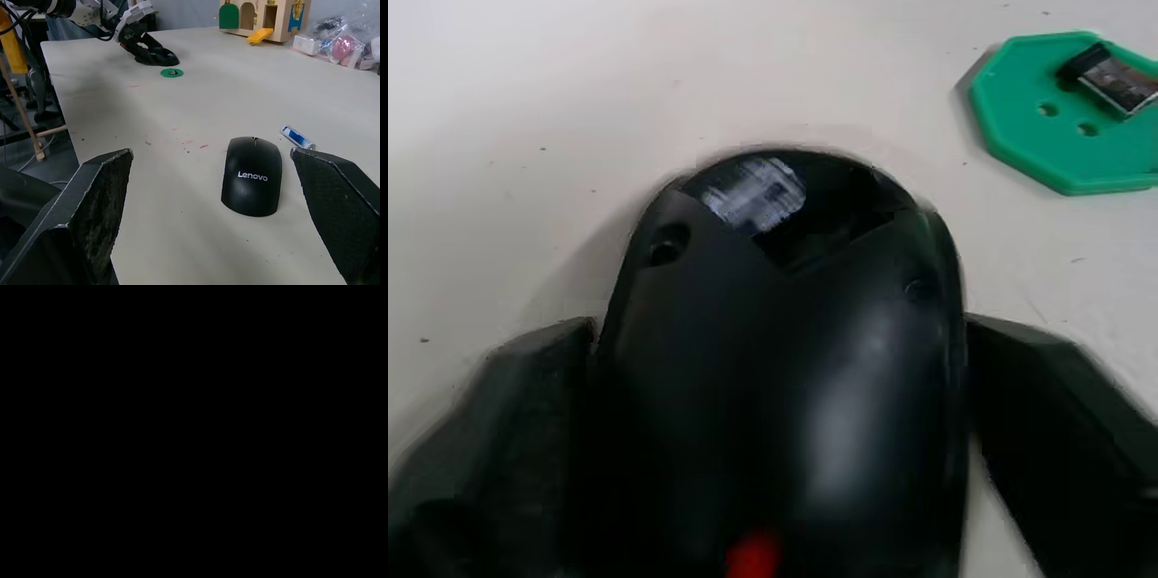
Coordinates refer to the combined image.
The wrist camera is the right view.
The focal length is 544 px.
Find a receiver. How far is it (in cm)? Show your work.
Location: (1108, 75)
Edges: (1072, 57), (1147, 106)
Span in the image = sqrt((1147 - 1072)**2 + (106 - 57)**2) = 90 px
Real span ~ 2.0 cm
Distance = focal length * real span / span in the image = 544 * 2.0 / 90 = 12.1 cm
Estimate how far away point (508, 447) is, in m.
0.062
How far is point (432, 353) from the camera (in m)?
0.111
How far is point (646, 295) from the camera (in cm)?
8.9
